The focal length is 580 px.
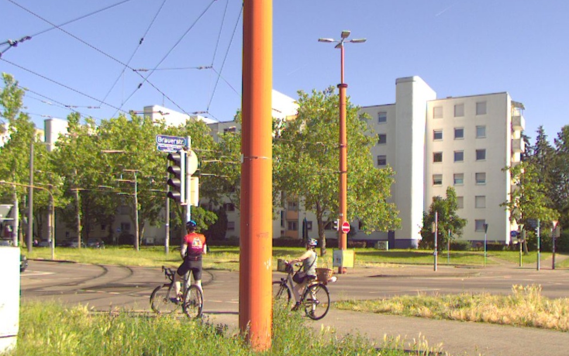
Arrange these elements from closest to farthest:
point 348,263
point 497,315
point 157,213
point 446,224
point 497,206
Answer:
point 497,315 < point 348,263 < point 446,224 < point 497,206 < point 157,213

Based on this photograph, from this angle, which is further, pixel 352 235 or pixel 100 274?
pixel 352 235

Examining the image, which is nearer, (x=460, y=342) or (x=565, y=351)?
(x=565, y=351)

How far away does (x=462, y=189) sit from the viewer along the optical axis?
71607 mm

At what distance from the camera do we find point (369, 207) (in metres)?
53.2

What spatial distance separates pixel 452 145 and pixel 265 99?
68.3 m

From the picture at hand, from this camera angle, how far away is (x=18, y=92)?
46617mm

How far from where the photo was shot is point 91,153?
58.8 metres

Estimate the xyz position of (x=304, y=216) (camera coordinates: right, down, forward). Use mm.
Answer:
(2767, 5172, 78214)

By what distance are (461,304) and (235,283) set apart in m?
6.50

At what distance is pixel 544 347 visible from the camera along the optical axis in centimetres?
801

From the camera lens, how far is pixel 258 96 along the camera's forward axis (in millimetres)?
7820

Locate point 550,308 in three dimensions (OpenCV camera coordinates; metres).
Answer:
(5.33, 2.52, 11.34)

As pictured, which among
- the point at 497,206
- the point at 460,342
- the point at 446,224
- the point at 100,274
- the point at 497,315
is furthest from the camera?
the point at 497,206

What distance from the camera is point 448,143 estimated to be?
240 ft

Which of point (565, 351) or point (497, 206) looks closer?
point (565, 351)

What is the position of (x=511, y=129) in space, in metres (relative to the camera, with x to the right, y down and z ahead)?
(29.93, -6.01, 76.67)

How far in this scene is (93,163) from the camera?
63520mm

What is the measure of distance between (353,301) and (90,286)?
411 inches

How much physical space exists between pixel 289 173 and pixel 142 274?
87.9 ft

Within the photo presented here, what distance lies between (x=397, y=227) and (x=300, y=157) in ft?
77.8

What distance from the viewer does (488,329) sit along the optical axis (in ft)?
31.9

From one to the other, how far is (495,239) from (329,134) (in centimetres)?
2438
